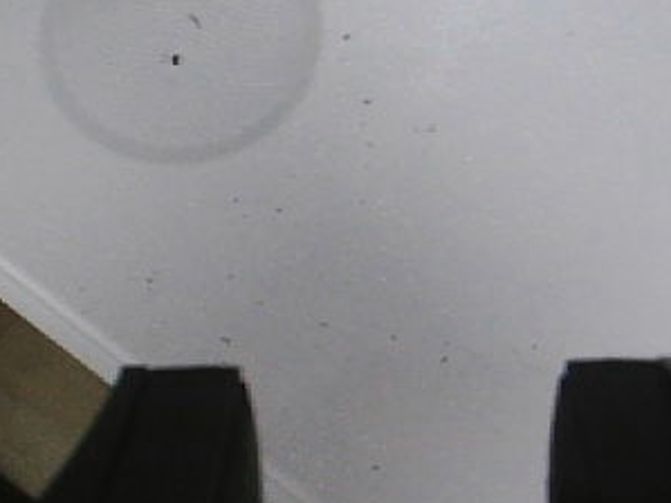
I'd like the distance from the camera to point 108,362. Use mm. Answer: Around 339 mm
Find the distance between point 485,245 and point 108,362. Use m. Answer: Around 0.121 m
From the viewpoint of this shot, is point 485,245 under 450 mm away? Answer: Yes
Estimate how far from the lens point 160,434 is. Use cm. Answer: Around 9.6 cm
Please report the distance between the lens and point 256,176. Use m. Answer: Around 0.355 m
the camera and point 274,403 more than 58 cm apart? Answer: No
